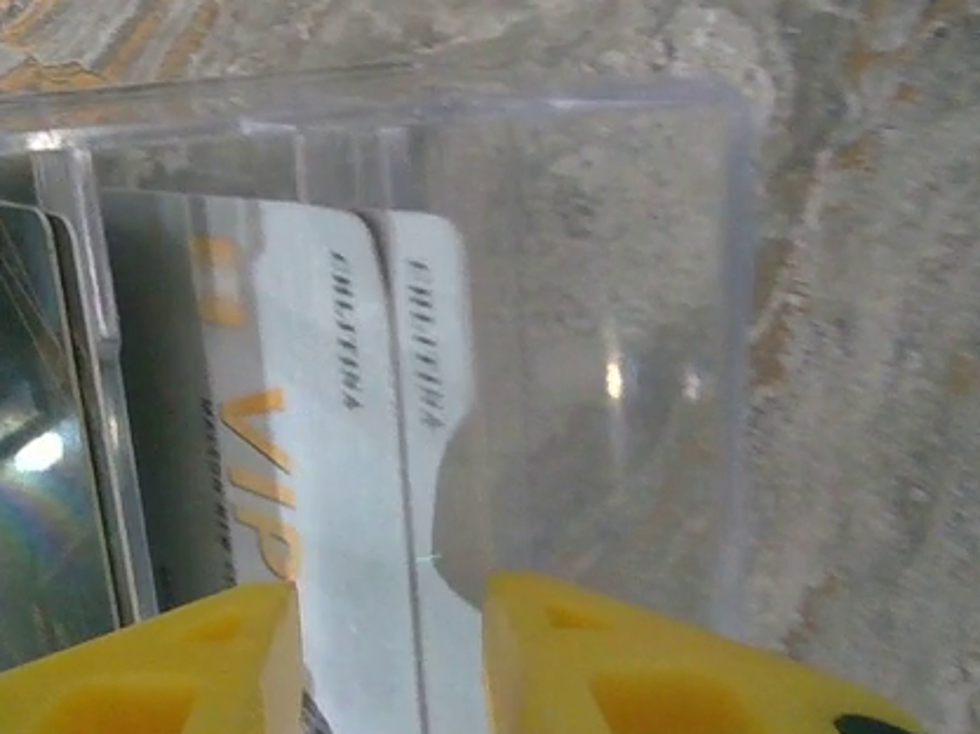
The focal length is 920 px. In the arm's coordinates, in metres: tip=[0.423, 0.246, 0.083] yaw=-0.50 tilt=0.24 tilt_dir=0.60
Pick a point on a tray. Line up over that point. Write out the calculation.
Tray: at (621, 304)
Where the gripper would land: (376, 566)
Error right in the picture ≈ 0.049 m
Error up in the picture ≈ 0.011 m
Picture right, in the arm's axes = (cos(yaw), sin(yaw)) = (cos(-0.50), sin(-0.50)) = (0.878, -0.479)
Picture up, in the arm's axes = (-sin(yaw), cos(yaw)) = (0.479, 0.878)
Move = error right × picture right + error up × picture up = 0.049 × (0.878, -0.479) + 0.011 × (0.479, 0.878) = (0.048, -0.014) m
New position = tip + move = (0.423, 0.246) + (0.048, -0.014) = (0.471, 0.232) m
Length of the move = √(0.048² + (-0.014)²) = 0.050 m
Lined up to begin with (within 0.02 m)? 0.050 ≥ 0.02, so no
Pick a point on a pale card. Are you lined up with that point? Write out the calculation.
Pale card: at (325, 469)
Where the gripper would land: (376, 566)
Error right in the picture ≈ -0.005 m
Error up in the picture ≈ 0.009 m
Picture right, in the arm's axes = (cos(yaw), sin(yaw)) = (cos(-0.50), sin(-0.50)) = (0.878, -0.479)
Picture up, in the arm's axes = (-sin(yaw), cos(yaw)) = (0.479, 0.878)
Move = error right × picture right + error up × picture up = -0.005 × (0.878, -0.479) + 0.009 × (0.479, 0.878) = (0.000, 0.010) m
New position = tip + move = (0.423, 0.246) + (0.000, 0.010) = (0.423, 0.256) m
Length of the move = √(0.000² + 0.010²) = 0.010 m
Lined up (within 0.02 m)? 0.010 < 0.02, so yes
